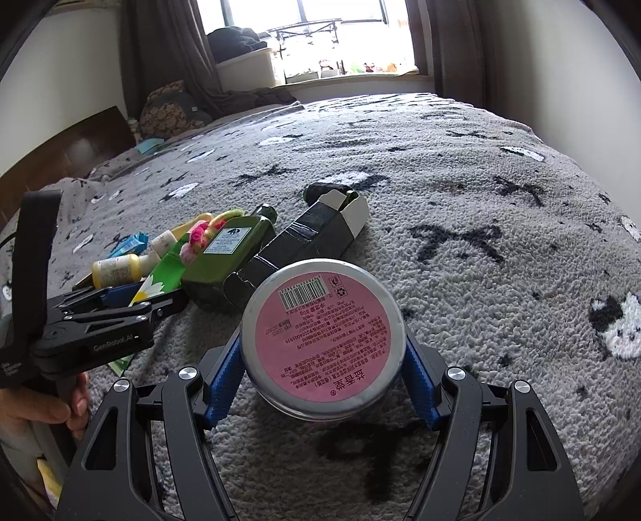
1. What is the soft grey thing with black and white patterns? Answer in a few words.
A fuzzy blanket on a bed
2. Find the depth of the point at (197, 348). Use cm. Number only.
14
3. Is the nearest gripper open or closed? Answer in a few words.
Open, around a round container
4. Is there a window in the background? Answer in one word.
Yes
